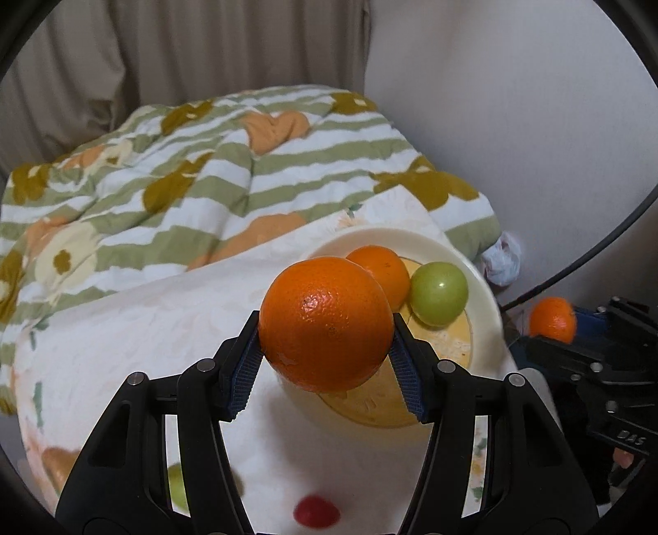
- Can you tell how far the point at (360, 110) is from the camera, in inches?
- 32.0 in
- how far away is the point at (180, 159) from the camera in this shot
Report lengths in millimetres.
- 597 mm
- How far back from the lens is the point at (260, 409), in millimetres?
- 169 mm
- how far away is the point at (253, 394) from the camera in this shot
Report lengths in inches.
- 6.9 in
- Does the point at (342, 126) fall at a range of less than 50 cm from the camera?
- no
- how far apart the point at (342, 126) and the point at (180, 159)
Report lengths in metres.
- 0.499 m
